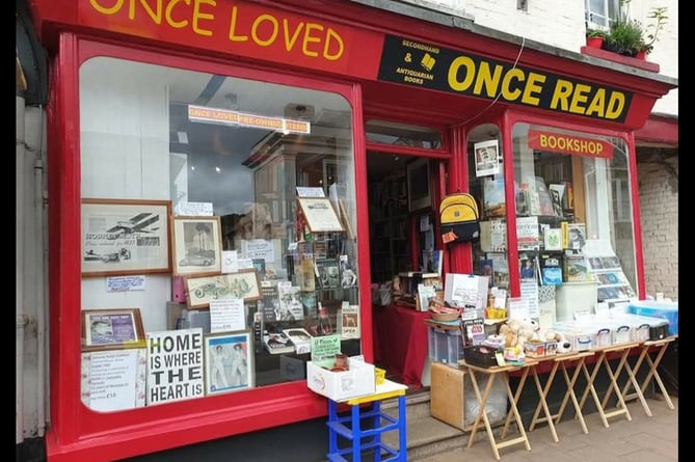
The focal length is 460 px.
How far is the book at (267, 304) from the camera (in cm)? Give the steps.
Endpoints: (268, 281), (266, 322)
Actual size ≈ 32.7 cm
Size in pixels = √((268 - 266)² + (322 - 281)²) = 41 px
Distance = focal length × actual size / size in pixels = 460 × 32.7 / 41 = 366.9 cm
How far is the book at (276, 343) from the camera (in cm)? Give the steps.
Endpoints: (263, 343), (292, 343)
Actual size ≈ 22.5 cm
Size in pixels = 292 - 263 = 29 px
Distance = focal length × actual size / size in pixels = 460 × 22.5 / 29 = 356.9 cm
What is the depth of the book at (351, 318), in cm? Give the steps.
Endpoints: (348, 301), (348, 339)
Actual size ≈ 30.9 cm
Size in pixels = 339 - 301 = 38 px
Distance = focal length × actual size / size in pixels = 460 × 30.9 / 38 = 374.1 cm
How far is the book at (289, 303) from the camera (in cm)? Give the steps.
Endpoints: (289, 281), (290, 320)
Actual size ≈ 31.9 cm
Size in pixels = √((290 - 289)² + (320 - 281)²) = 39 px
Distance = focal length × actual size / size in pixels = 460 × 31.9 / 39 = 376.3 cm
